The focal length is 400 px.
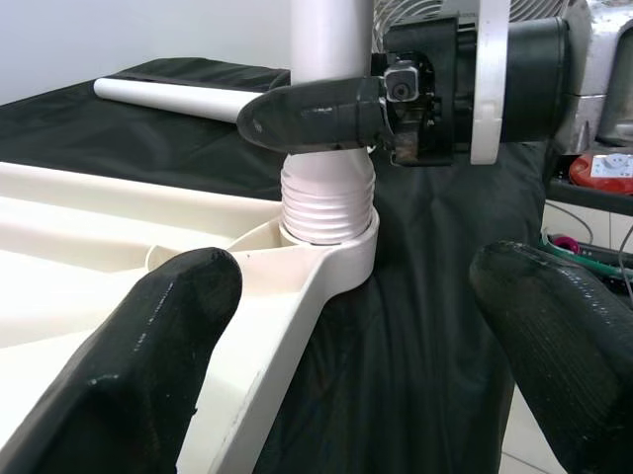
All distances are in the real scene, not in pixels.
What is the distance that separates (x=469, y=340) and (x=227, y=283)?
0.141 meters

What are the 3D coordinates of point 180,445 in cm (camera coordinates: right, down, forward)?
(-2.5, 3.7, 7.2)

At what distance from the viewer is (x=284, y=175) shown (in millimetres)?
216

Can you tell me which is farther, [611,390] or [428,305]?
[428,305]

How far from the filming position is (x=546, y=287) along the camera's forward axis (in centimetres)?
7.3

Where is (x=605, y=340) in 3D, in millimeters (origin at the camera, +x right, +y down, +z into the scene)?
(43, 15, 61)

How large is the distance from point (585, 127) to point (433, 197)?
15.6 centimetres

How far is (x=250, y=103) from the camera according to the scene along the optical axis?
7.28 inches

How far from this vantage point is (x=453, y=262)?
0.238m

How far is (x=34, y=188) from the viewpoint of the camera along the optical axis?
11.56 inches

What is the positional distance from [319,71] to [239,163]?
0.606 ft

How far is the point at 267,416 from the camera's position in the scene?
157mm

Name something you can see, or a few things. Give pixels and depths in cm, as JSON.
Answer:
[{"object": "corner socket", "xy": [331, 248], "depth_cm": 21.1}]

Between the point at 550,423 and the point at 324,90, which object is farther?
the point at 324,90

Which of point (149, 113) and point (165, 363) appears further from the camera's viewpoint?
point (149, 113)

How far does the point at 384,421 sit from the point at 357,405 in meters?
0.012

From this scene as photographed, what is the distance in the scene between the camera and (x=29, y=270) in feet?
0.822

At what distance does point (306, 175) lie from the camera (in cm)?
20.2
